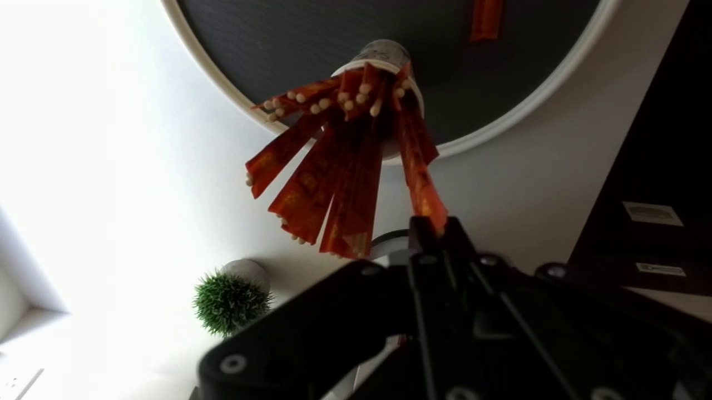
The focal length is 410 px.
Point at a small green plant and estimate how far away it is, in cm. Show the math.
Location: (231, 300)
Opposite edges: (199, 318), (251, 284)
Apparent size = sqrt((251 - 199)**2 + (318 - 284)**2) = 62 px
Actual size ~ 9.7 cm
Distance from the camera = focal length * actual size / apparent size = 410 * 9.7 / 62 = 64.1 cm
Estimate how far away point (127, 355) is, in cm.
83.9
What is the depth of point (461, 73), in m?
0.428
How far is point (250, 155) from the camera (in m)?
0.542
